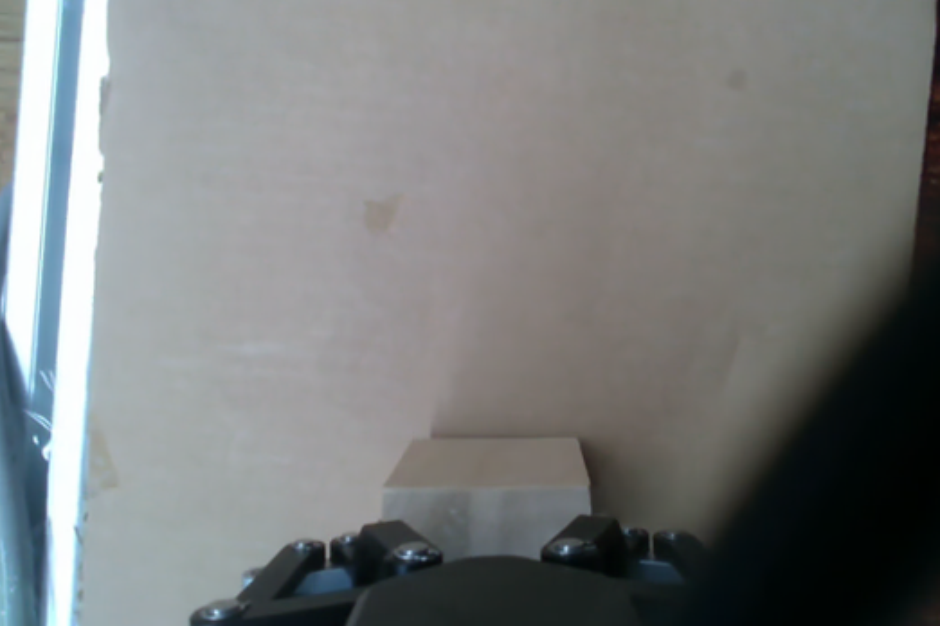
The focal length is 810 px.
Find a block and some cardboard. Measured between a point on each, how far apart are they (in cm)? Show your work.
Block: at (490, 508), depth: about 18.8 cm
Cardboard: at (506, 211), depth: about 28.9 cm
Gap in the image plane: about 8.0 cm
Depth gap = 28.9 - 18.8 = 10.1 cm
Straight-line distance = sqrt(gap in the image plane^2 + depth gap^2) = sqrt(8.0^2 + 10.1^2) = 12.9 cm
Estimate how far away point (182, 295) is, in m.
0.299
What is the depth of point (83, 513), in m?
0.304
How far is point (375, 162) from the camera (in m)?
0.292
